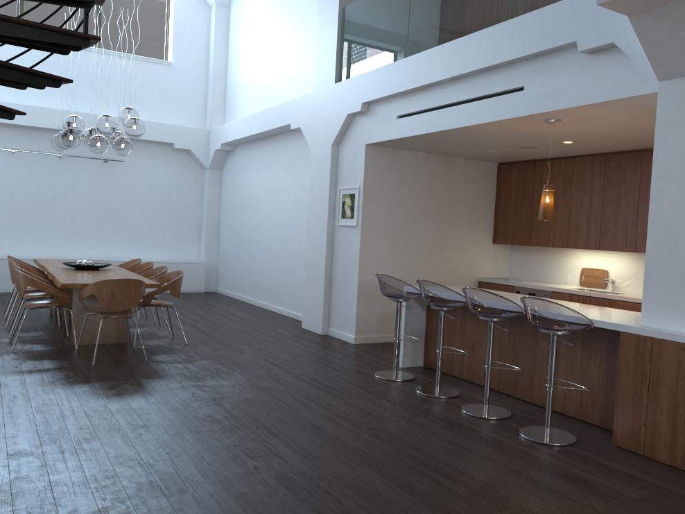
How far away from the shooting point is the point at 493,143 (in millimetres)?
7023

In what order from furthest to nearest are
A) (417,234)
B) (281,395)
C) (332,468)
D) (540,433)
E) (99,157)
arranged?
1. (99,157)
2. (417,234)
3. (281,395)
4. (540,433)
5. (332,468)

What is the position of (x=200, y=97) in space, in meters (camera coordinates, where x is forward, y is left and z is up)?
(12.80, 2.96, 3.32)

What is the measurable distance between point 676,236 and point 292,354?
4111mm

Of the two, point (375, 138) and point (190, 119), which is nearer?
point (375, 138)

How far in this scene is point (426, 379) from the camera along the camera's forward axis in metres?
6.01

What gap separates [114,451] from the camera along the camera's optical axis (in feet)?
12.2

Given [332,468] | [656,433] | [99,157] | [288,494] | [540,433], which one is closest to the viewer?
[288,494]

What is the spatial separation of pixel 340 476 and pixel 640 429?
2.12 metres

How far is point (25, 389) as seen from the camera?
4.93 metres

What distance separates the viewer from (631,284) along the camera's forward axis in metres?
7.33

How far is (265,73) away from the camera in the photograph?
10.9 meters

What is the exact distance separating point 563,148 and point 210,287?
8.02 metres

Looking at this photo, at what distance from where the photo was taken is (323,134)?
839 cm

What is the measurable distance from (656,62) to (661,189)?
0.85 m

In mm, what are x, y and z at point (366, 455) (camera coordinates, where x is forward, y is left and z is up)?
(3870, -151, -1250)

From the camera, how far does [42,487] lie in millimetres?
3165

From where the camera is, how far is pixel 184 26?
12541 millimetres

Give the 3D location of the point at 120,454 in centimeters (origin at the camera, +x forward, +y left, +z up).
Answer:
(366, 132, -118)

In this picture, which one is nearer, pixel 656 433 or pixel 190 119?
pixel 656 433

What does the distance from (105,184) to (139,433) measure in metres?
8.95

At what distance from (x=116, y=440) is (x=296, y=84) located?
716 cm

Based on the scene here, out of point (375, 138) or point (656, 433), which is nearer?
point (656, 433)
